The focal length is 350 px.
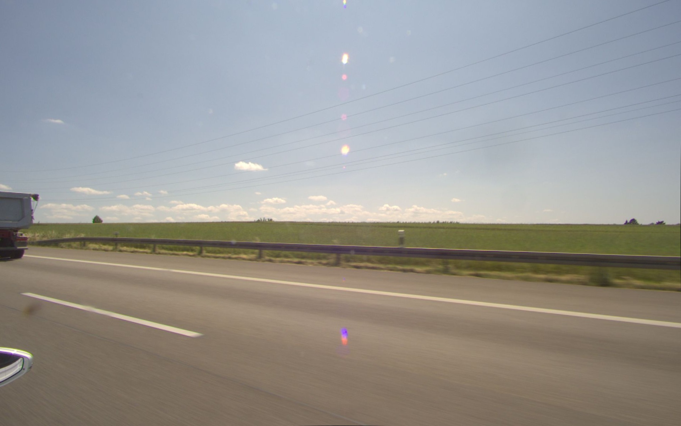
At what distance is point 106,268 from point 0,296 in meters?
4.80

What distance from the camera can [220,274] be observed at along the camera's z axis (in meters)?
10.5

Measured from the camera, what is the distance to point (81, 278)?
9718mm

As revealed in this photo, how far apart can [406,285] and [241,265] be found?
22.4ft

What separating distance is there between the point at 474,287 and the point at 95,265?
519 inches

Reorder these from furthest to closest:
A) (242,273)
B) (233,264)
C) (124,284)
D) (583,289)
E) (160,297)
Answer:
(233,264)
(242,273)
(124,284)
(583,289)
(160,297)

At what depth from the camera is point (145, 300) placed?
6.86 meters

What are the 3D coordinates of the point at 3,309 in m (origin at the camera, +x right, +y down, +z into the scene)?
(-6.00, 1.54, 6.20)

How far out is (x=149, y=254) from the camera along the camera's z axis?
17.6 meters

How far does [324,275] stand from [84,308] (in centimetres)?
579

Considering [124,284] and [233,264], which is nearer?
[124,284]

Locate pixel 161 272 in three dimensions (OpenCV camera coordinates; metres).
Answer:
(-5.71, 1.61, 11.09)

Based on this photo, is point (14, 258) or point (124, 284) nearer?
point (124, 284)

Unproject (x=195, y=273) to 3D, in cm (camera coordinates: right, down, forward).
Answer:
(-446, 160, 1070)

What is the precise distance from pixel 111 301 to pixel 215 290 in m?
1.96

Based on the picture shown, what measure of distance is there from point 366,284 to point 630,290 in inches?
236

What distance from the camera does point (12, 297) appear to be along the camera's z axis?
23.3 ft

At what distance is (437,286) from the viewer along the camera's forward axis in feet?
27.9

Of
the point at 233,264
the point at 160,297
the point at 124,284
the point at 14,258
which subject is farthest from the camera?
the point at 14,258

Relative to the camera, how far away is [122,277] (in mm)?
9816

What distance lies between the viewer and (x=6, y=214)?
1499cm

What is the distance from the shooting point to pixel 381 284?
8.70 m

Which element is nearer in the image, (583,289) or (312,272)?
(583,289)
